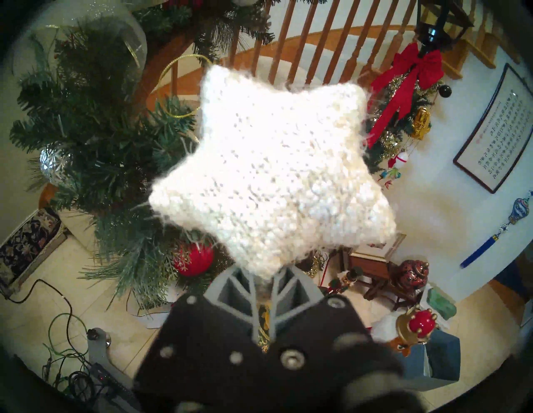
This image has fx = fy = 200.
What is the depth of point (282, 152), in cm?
7.4
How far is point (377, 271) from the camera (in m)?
1.306
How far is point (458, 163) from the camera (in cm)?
92.4
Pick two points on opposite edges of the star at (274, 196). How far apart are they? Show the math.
Actual size ~ 8.1 cm
Opposite edges: (263, 278), (289, 91)
Size in pixels = sqrt((289 - 263)**2 + (278 - 91)**2) = 189 px
